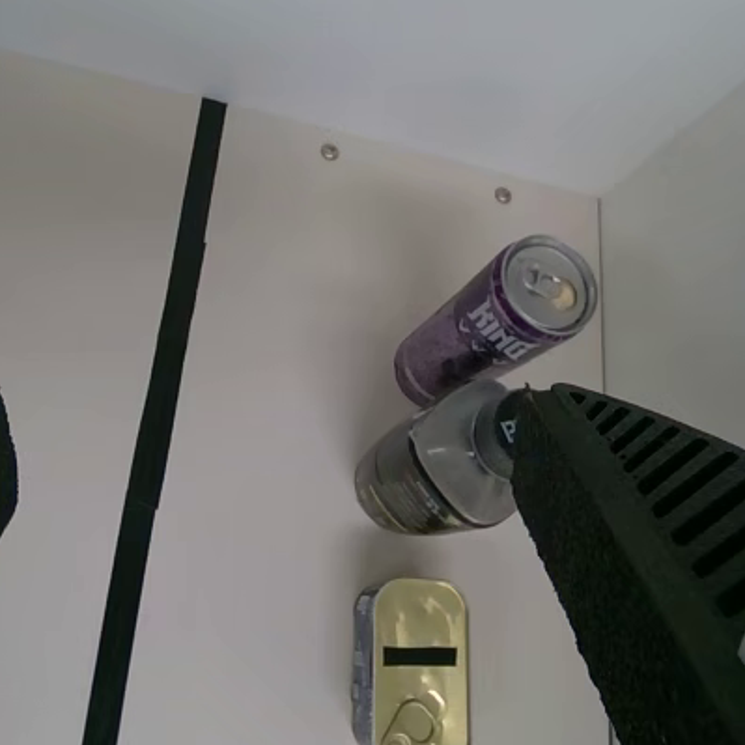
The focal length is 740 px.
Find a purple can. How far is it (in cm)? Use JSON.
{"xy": [533, 297], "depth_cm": 36.3}
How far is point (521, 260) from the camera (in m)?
0.37
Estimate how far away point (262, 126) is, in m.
0.53
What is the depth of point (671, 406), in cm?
47.2
